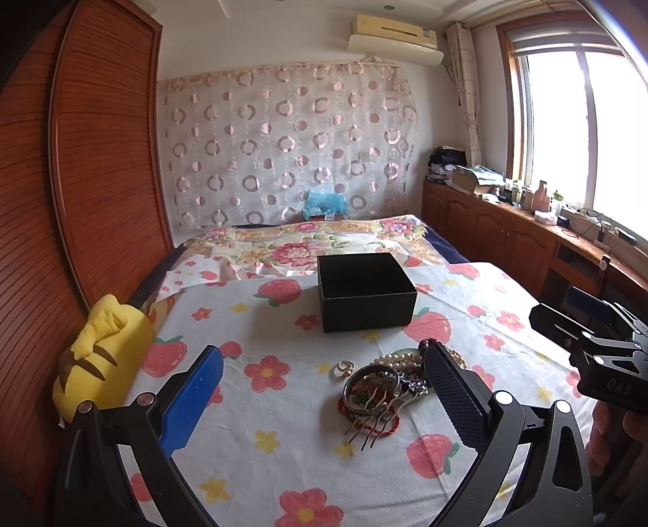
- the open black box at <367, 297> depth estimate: 0.31 m
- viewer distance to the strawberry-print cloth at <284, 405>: 0.24 m
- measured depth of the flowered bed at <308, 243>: 1.35 m
